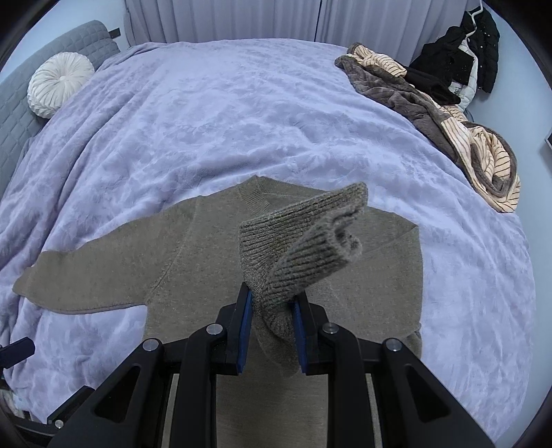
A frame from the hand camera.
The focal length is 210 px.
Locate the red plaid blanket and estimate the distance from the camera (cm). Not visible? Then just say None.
None

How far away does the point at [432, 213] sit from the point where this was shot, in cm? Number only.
31.6

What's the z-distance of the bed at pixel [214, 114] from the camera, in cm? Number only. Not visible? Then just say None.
43.5

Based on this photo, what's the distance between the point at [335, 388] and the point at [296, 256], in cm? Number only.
5.8

